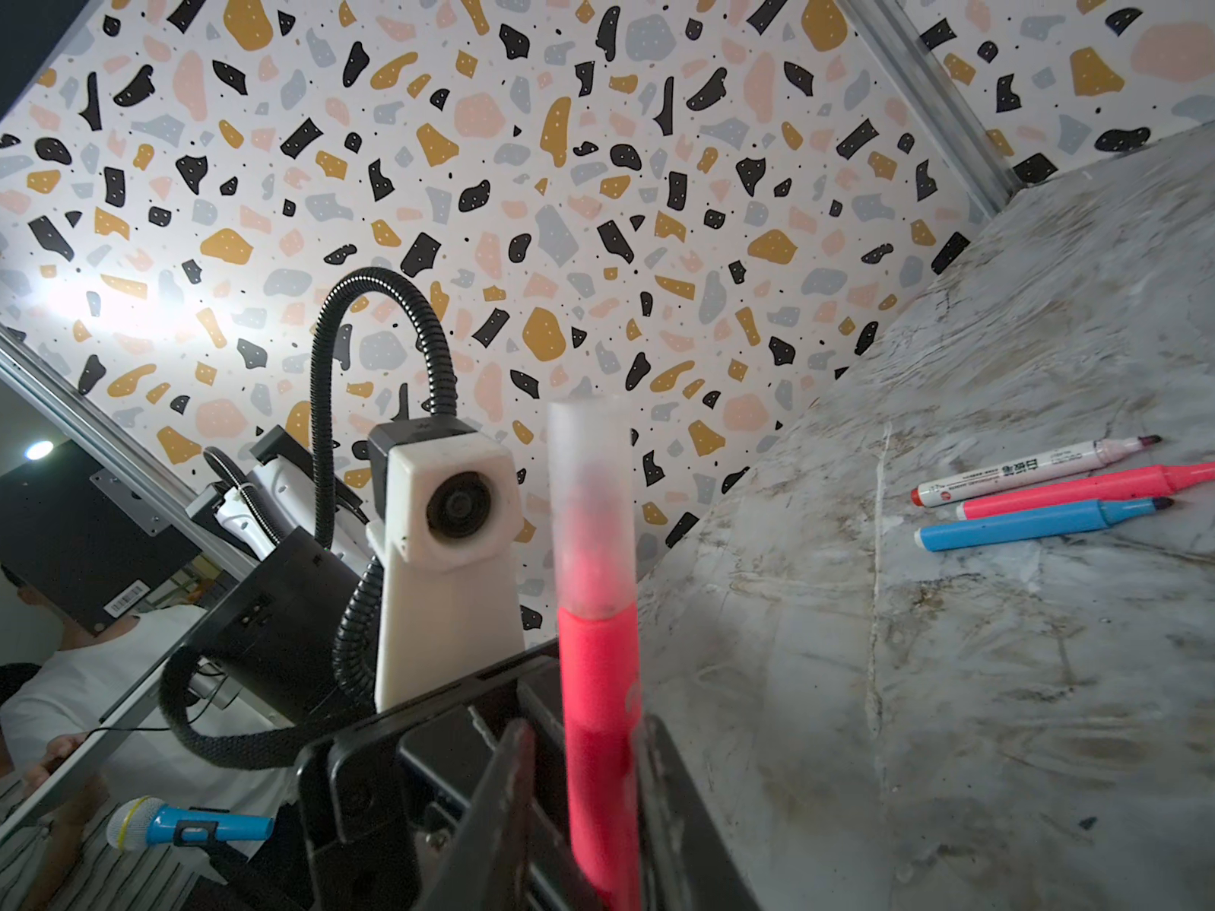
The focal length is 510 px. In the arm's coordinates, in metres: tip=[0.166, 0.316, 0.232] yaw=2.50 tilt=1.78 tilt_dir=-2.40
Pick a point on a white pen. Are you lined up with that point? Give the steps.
White pen: at (1035, 468)
Where the gripper would land if lowered straight down: below the image
Offset right in the image ≈ 0.207 m
Offset up in the image ≈ 0.224 m
Image right, in the arm's axes = (cos(yaw), sin(yaw)) = (cos(2.50), sin(2.50)) = (-0.801, 0.598)
Image up, in the arm's axes = (-sin(yaw), cos(yaw)) = (-0.598, -0.801)
Move = offset right × image right + offset up × image up = 0.207 × (-0.801, 0.598) + 0.224 × (-0.598, -0.801) = (-0.300, -0.056) m
Goal = tip + move = (0.166, 0.316) + (-0.300, -0.056) = (-0.134, 0.260) m
Distance to move = √((-0.300)² + (-0.056)²) = 0.305 m
Lined up (within 0.02 m)? 0.305 ≥ 0.02, so no
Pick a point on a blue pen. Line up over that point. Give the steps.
Blue pen: at (1042, 522)
Where the gripper would land if lowered straight down: below the image
Offset right in the image ≈ 0.178 m
Offset up in the image ≈ 0.193 m
Image right, in the arm's axes = (cos(yaw), sin(yaw)) = (cos(2.50), sin(2.50)) = (-0.801, 0.598)
Image up, in the arm's axes = (-sin(yaw), cos(yaw)) = (-0.598, -0.801)
Move = offset right × image right + offset up × image up = 0.178 × (-0.801, 0.598) + 0.193 × (-0.598, -0.801) = (-0.258, -0.048) m
Goal = tip + move = (0.166, 0.316) + (-0.258, -0.048) = (-0.092, 0.268) m
Distance to move = √((-0.258)² + (-0.048)²) = 0.262 m
Lined up already (within 0.02 m)? 0.262 ≥ 0.02, so no
